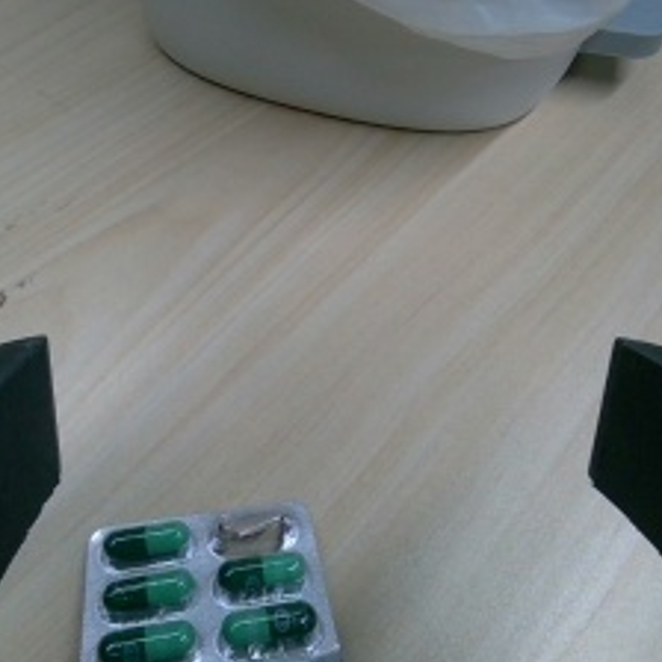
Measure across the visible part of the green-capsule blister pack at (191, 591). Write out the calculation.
True size ≈ 5.6 cm
Edge pixels: (87, 591), (323, 591)
Apparent size = 323 − 87 = 236 px
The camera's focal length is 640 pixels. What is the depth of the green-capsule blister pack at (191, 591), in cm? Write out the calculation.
Distance from the camera = focal length × true size / apparent size = 640 × 5.6 / 236 = 15.2 cm
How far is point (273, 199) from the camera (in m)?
0.228
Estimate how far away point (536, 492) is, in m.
0.175
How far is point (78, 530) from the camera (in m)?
0.166
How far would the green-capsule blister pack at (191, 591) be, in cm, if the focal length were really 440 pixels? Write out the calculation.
Distance from the camera = focal length × true size / apparent size = 440 × 5.6 / 236 = 10.4 cm
